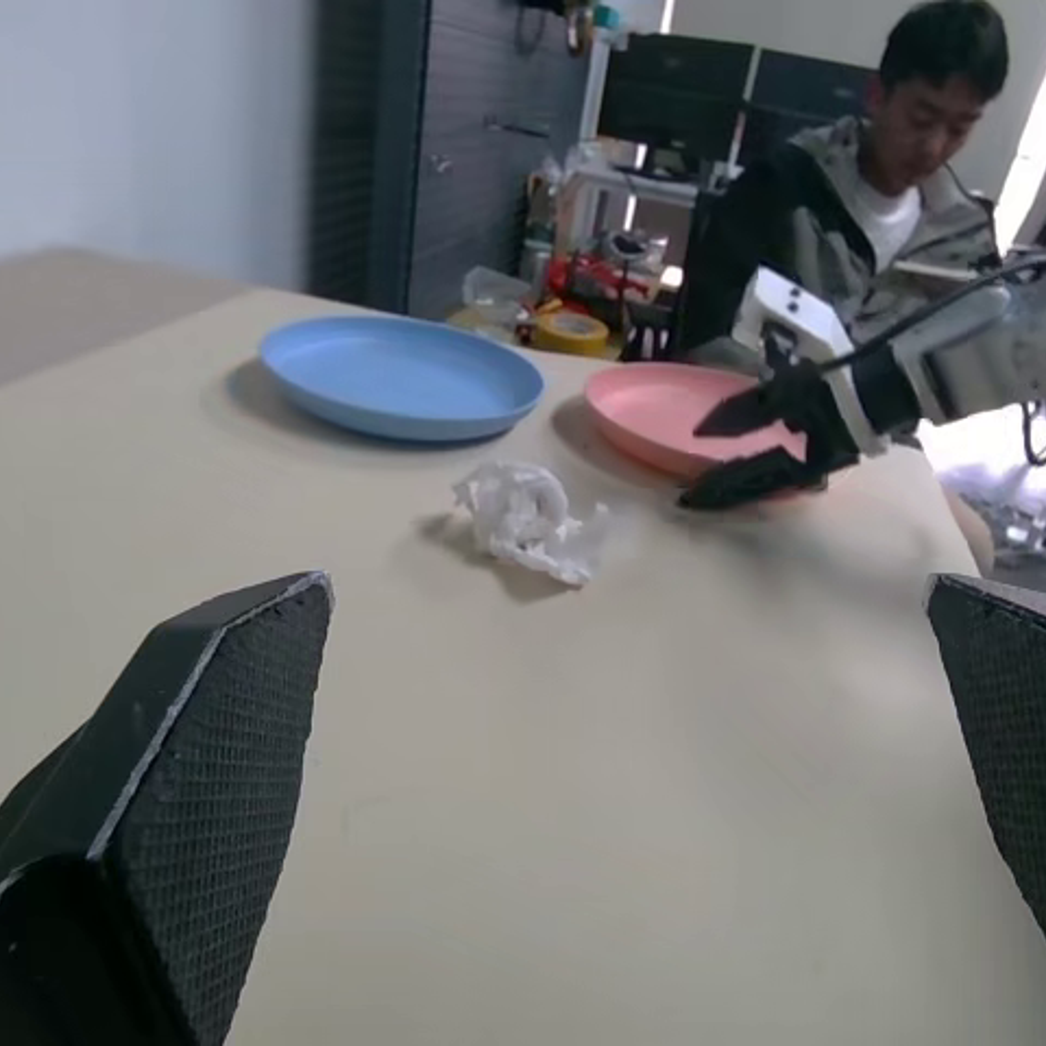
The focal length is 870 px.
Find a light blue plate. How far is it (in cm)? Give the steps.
Position in the image: (382, 375)
Edges: (263, 356), (536, 401)
Size in the image = sqrt((536 - 263)**2 + (401 - 356)**2) = 277 px
Physical size ~ 18.3 cm
Depth = focal length * physical size / size in the image = 870 * 18.3 / 277 = 57.5 cm
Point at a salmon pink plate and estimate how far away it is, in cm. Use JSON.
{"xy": [648, 408], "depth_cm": 64.0}
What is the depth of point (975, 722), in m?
0.093
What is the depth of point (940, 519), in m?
0.564
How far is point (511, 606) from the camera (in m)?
0.393
